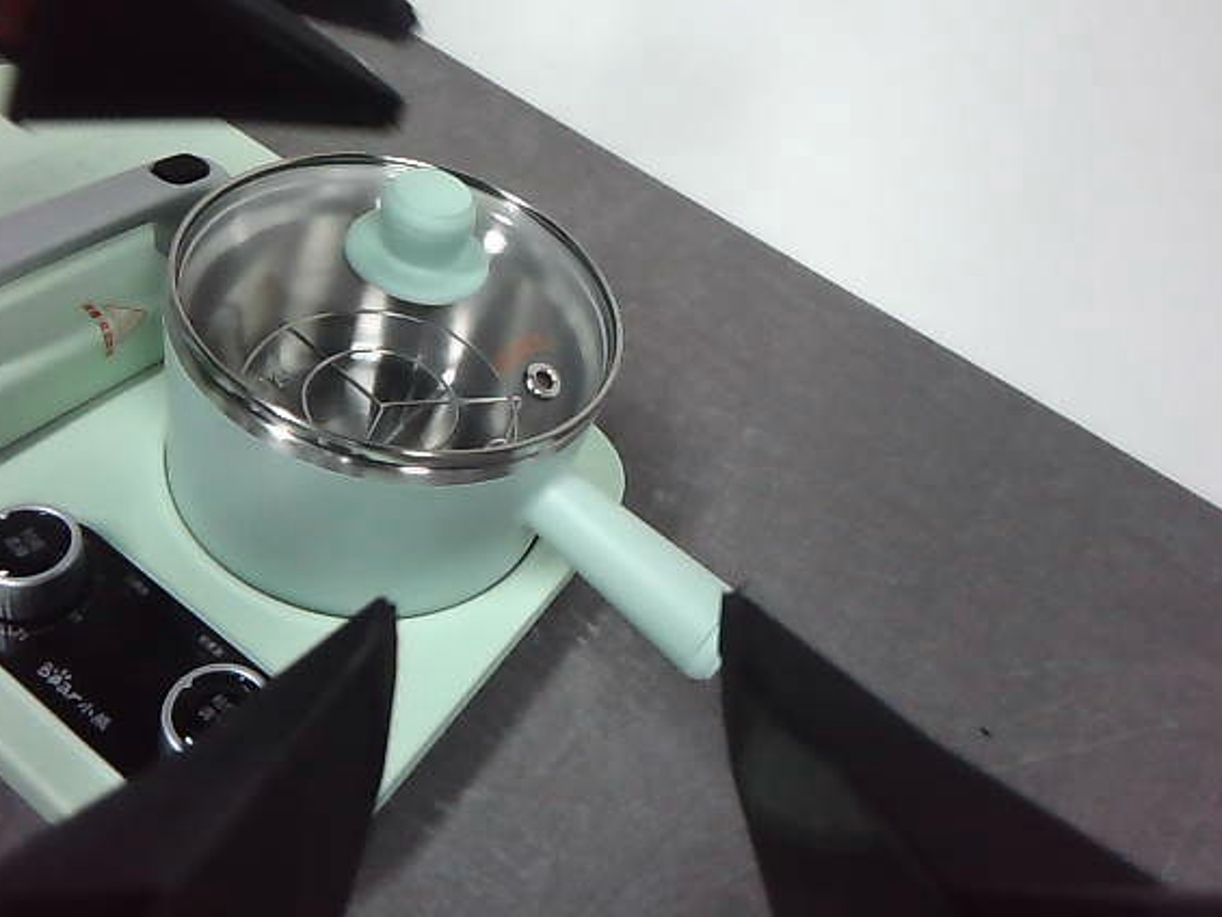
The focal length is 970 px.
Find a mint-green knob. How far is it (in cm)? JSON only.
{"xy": [416, 247], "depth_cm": 31.4}
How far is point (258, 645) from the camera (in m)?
0.333
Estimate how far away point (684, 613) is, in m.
0.317
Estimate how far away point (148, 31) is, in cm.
19.5
